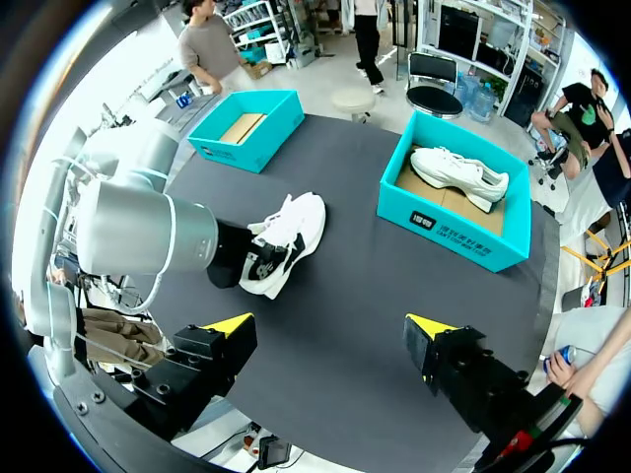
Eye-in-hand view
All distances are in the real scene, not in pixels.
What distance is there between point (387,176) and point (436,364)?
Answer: 38.6 cm
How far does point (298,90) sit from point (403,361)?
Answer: 280.4 cm
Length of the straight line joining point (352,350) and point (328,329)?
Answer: 7.3 cm
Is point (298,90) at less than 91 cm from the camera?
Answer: no
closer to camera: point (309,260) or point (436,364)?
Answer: point (436,364)
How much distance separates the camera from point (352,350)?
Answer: 42.3 cm
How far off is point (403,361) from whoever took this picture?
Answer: 39.5 cm
